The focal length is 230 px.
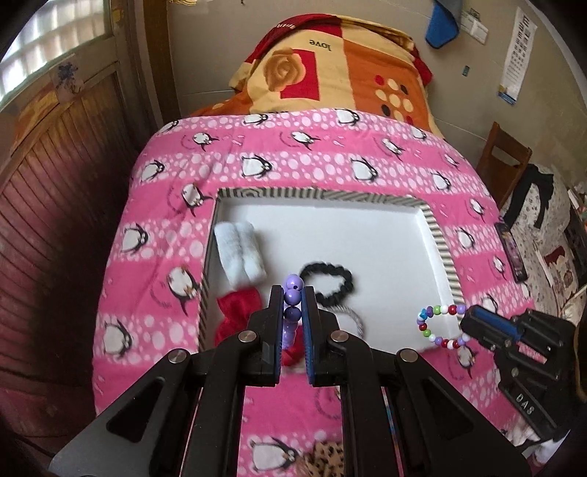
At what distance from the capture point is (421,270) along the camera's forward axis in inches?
11.70

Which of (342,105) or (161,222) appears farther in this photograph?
(342,105)

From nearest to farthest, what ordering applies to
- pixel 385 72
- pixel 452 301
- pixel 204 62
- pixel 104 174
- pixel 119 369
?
pixel 119 369 → pixel 452 301 → pixel 104 174 → pixel 385 72 → pixel 204 62

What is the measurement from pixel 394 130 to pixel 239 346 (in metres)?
0.523

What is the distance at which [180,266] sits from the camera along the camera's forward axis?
262 mm

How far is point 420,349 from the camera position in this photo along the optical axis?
0.235 metres

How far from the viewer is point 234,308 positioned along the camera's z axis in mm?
224

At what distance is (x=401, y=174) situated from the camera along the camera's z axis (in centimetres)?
39.5

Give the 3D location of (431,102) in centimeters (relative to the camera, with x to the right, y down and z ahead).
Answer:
(53.9, -52.4, 61.9)

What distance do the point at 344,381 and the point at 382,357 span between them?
0.056ft

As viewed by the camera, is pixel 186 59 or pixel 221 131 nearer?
pixel 221 131

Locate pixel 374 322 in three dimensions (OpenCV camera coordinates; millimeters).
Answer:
(103, 101, 252)

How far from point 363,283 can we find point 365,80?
49.2cm

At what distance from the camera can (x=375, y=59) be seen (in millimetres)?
432

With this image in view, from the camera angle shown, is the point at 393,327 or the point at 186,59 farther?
the point at 186,59

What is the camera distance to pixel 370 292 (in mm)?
272

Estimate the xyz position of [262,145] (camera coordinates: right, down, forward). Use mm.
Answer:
(-51, -173, 384)

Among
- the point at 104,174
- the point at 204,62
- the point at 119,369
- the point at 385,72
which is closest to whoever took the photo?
the point at 119,369

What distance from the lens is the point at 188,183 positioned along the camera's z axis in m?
0.323

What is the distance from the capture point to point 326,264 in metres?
0.279

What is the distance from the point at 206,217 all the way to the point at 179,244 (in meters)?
0.056

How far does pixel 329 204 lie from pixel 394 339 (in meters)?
0.211

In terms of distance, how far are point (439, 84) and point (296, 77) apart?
1.921 feet
